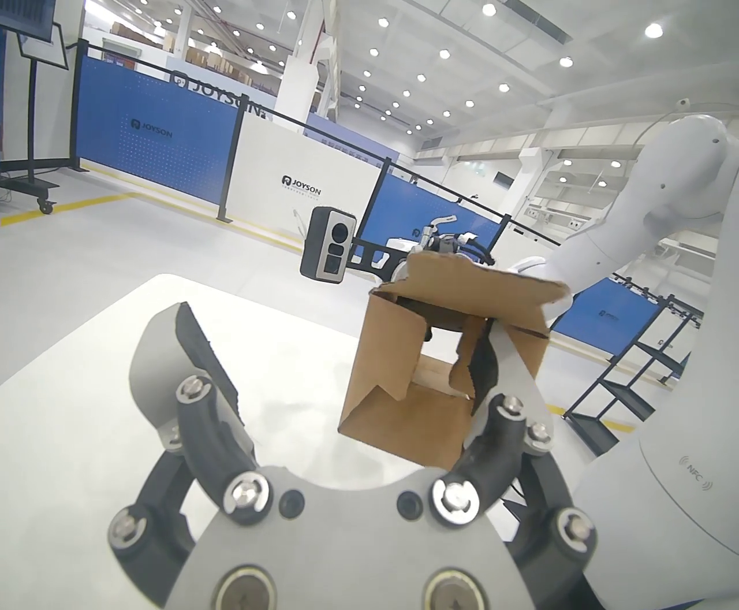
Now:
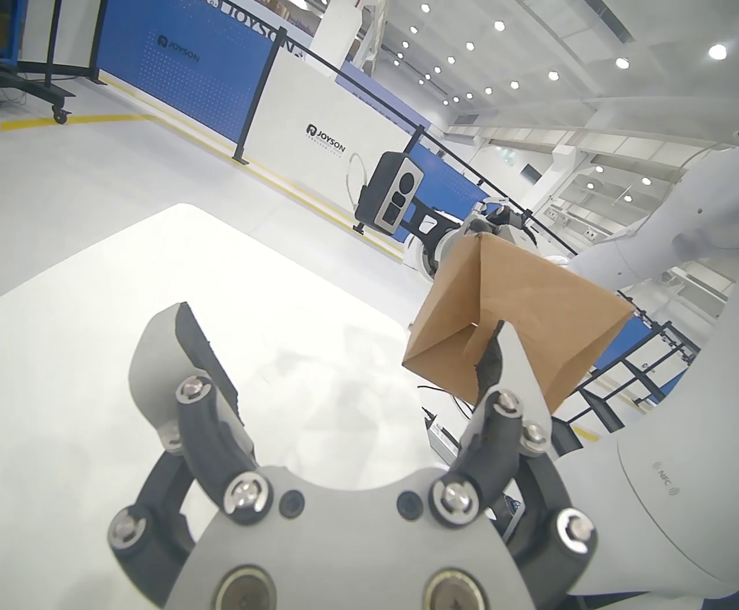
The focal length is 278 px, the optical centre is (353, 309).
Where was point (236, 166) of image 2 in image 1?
[221, 226]
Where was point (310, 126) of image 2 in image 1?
[285, 177]
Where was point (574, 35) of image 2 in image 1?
[515, 47]
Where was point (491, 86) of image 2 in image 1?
[448, 109]
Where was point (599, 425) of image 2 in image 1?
[630, 415]
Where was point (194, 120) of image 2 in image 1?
[176, 190]
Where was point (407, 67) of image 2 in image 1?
[368, 108]
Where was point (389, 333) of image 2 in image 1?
hidden
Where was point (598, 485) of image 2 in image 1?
[628, 491]
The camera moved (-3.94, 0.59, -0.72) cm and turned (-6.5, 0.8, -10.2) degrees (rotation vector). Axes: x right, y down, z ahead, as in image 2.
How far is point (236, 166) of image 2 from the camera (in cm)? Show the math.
Match in image 1: (221, 226)
Lens distortion: small
Corrected for the turn = (221, 226) rotated by (6.5, -0.8, 10.2) degrees = (231, 166)
Disparity in x = 231 - 236 = -5 px, too small to triangulate
Estimated depth ~ 256.7 cm
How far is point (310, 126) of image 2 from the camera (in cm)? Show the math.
Match in image 1: (285, 177)
Lens distortion: small
Corrected for the turn = (285, 177) rotated by (6.5, -0.8, 10.2) degrees = (305, 124)
Disparity in x = 305 - 310 = -5 px, too small to triangulate
Estimated depth ~ 250.8 cm
